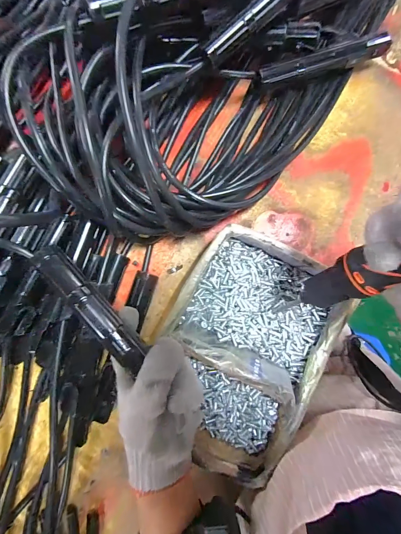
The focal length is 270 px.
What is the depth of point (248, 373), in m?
0.30
